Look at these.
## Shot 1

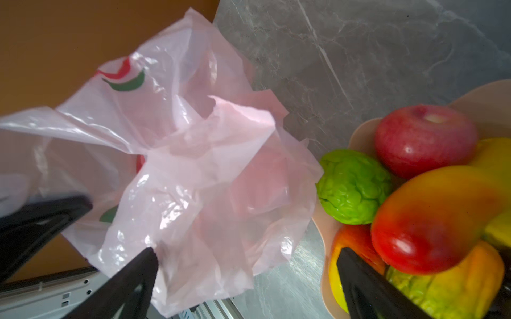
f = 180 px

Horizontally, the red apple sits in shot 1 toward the right.
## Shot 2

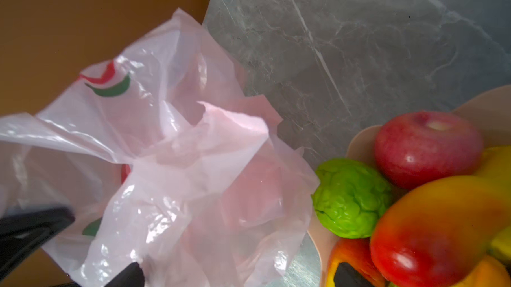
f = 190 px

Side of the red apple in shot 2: right.
